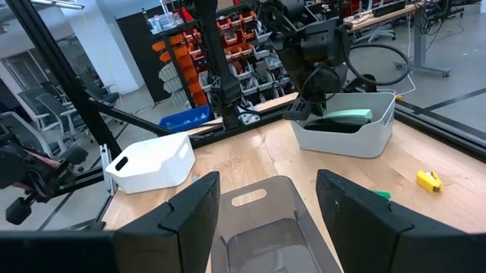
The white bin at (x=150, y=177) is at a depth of 57.3 cm.
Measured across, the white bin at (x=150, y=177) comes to 20.5 cm.
